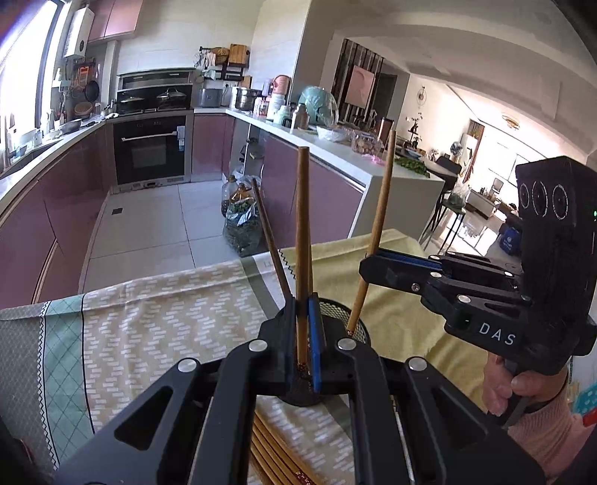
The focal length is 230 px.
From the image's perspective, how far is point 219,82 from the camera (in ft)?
6.88

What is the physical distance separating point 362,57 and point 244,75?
2.08 meters

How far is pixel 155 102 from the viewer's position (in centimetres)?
163.0

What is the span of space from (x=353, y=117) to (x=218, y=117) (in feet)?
7.81

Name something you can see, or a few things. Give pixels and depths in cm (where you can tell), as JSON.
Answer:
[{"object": "light wooden chopstick", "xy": [303, 242]}, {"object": "patterned tablecloth", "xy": [167, 328], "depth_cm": 24.8}, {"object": "darker chopstick", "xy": [268, 231]}, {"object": "black mesh holder", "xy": [361, 330]}]

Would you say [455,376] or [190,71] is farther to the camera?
[190,71]

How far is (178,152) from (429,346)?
242.9 cm

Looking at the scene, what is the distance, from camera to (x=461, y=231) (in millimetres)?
3388

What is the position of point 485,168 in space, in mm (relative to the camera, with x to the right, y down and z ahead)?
(5231, -2054, 4662)

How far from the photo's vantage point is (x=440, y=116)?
165.79 inches

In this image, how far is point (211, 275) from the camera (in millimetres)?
331

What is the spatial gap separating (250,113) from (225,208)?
0.86 metres

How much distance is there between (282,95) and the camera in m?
1.53

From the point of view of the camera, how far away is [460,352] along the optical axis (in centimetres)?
28.5

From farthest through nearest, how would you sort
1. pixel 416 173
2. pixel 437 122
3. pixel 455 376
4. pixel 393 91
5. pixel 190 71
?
pixel 437 122 → pixel 393 91 → pixel 190 71 → pixel 416 173 → pixel 455 376

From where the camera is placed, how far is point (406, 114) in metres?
3.81

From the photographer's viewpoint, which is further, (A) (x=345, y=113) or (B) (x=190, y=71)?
(A) (x=345, y=113)

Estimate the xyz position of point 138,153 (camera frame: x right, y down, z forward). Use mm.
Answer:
(-1566, -860, 1706)
